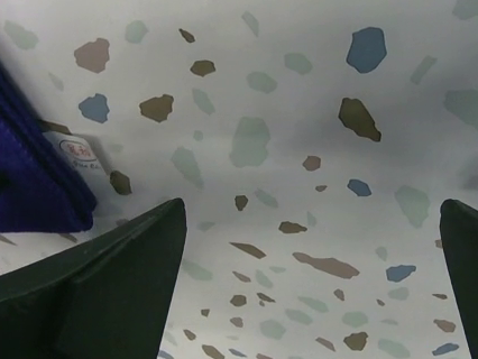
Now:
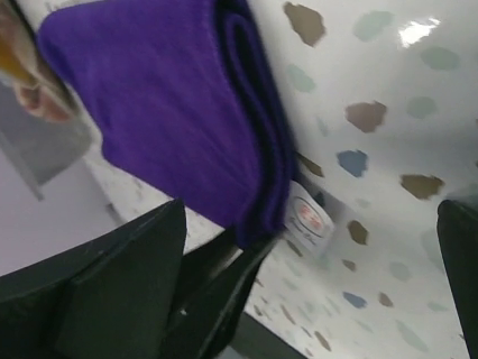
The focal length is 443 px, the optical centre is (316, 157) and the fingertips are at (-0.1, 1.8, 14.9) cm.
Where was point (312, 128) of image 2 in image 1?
[47, 86]
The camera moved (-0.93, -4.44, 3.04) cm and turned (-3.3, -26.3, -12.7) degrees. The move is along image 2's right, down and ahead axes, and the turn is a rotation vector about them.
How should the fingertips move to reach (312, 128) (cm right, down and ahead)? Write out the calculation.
In image 1: (47, 86)
Lens distortion: small
Corrected for the turn = (47, 86) rotated by (3.3, 26.3, 12.7) degrees = (296, 41)
Disparity in y = 41 - 128 = -87 px
Pixels from centre = 41 - 157 = -116 px
Depth = (focal length * move down - pixels from centre * move ahead) / disparity = (443 * (-4.44) - (-116) * 3.04) / (-87) = (-1966.92 - (-352.64)) / (-87) = -1614.28 / (-87) = 18.6 cm
Right of the camera = (x - centre x) * depth / focal length = (312 - 316) * 18.6 / 443 = -0.2 cm
Down from the camera = (y - centre y) * depth / focal length = (128 - 157) * 18.6 / 443 = -1.2 cm
Offset = (right, down, depth) - fingertips = (-0.2, -1.2, 18.6) - (-0.1, 1.8, 14.9) = (-0.1, -3.0, 3.7) cm
Between the fingers? no
